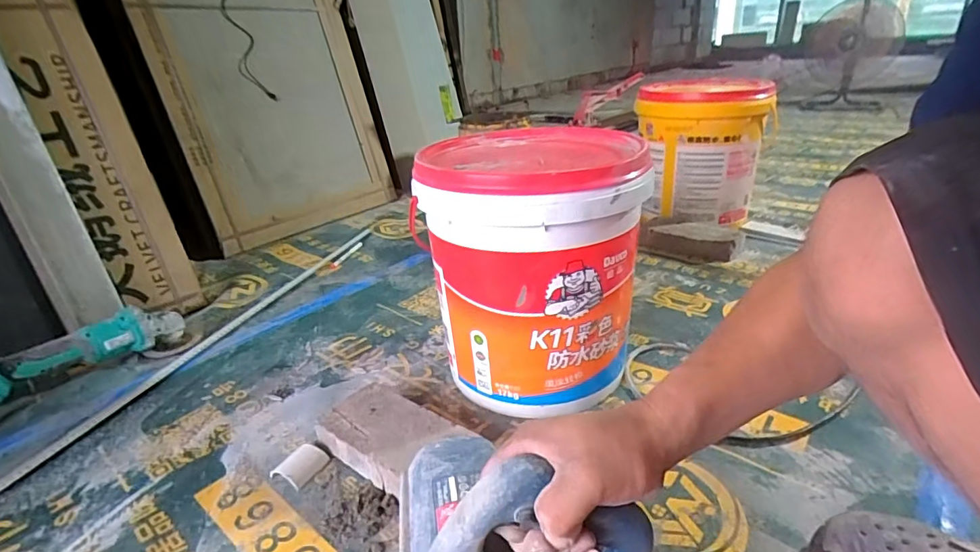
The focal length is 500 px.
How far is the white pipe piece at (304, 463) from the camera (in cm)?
63.2
